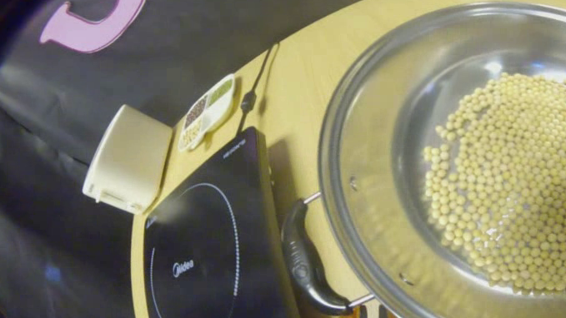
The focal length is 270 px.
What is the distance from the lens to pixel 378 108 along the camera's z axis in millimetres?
194

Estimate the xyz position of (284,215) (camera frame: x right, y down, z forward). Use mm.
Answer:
(1, 63, 264)

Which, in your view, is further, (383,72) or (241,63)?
(241,63)

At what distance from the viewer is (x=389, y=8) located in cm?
36.6

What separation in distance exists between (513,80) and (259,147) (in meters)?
0.254

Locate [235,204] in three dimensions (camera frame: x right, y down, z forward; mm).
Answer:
(-46, 46, 247)

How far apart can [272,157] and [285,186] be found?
0.182 ft

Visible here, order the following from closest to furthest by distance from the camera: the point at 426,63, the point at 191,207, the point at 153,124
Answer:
1. the point at 426,63
2. the point at 191,207
3. the point at 153,124

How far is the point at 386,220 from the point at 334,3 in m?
0.507

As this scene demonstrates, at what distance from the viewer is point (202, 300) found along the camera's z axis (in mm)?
220

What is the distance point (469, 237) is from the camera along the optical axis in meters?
0.137

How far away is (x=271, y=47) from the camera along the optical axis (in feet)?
1.753

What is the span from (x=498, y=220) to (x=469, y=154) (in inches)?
2.51

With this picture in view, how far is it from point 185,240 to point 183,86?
445 mm

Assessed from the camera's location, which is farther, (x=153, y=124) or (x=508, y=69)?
(x=153, y=124)

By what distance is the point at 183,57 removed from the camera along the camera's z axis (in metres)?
0.525

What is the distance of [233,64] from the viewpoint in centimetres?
56.1

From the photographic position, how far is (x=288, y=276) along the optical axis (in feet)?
0.619

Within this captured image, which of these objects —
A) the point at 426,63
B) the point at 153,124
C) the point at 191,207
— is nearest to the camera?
the point at 426,63

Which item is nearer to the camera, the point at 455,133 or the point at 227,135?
the point at 455,133

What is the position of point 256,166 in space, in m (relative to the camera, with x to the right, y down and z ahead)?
(-0.026, 0.008, 0.255)

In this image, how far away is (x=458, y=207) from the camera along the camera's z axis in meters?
0.153

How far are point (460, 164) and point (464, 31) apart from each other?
140 mm
